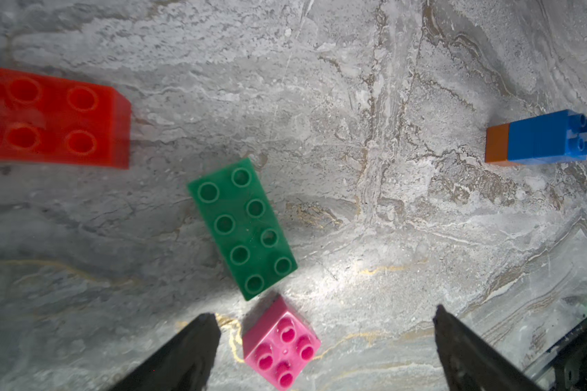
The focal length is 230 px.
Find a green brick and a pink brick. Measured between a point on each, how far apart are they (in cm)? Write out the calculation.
Green brick: at (231, 200), depth ≈ 11.5 cm
Pink brick: at (280, 344), depth ≈ 12.8 cm
Gap across the image ≈ 7.8 cm
Depth gap = 12.8 − 11.5 = 1.3 cm
Total distance = √(gap across the image² + depth gap²) = √(7.8² + 1.3²) = 7.9 cm
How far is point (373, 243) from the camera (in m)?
0.172
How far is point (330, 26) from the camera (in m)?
0.155
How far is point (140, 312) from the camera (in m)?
0.118
